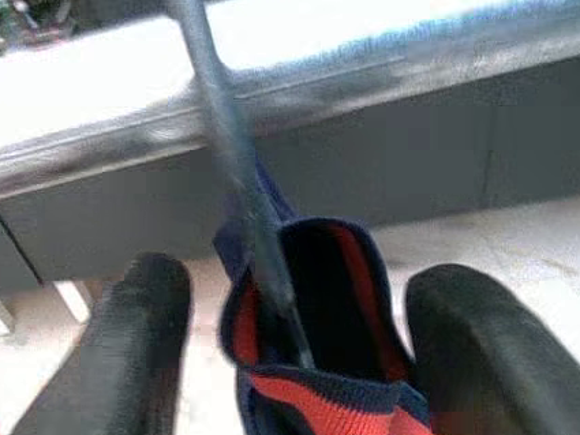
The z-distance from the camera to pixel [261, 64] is 3.7 in.
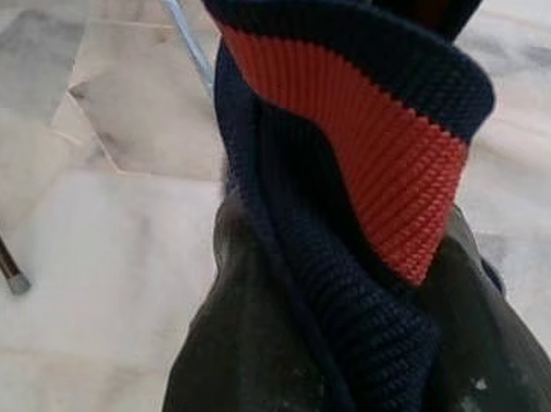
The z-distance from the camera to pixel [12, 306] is 33.1 in.
